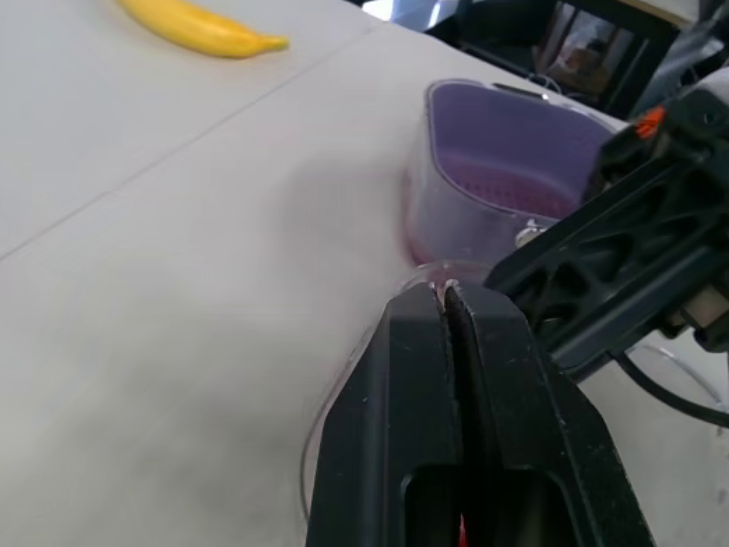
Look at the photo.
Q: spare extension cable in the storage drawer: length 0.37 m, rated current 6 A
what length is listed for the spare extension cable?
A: The spare extension cable is listed as 0.37 m long.
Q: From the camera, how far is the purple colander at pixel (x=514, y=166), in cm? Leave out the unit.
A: 42.0
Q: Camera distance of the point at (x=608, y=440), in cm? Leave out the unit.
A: 6.1
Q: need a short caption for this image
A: Black robot gripper over a white surface with a purple tub and a banana.
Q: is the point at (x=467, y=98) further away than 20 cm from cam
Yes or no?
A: Yes
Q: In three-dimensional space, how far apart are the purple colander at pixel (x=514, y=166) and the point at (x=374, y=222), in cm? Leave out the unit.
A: 13.4
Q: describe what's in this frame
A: A black two-finger gripper points over a white surface with a purple container next to it, a yellow banana near the top left, and dark clutter in the background.
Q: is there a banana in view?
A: Yes, there's a yellow banana on the white surface.
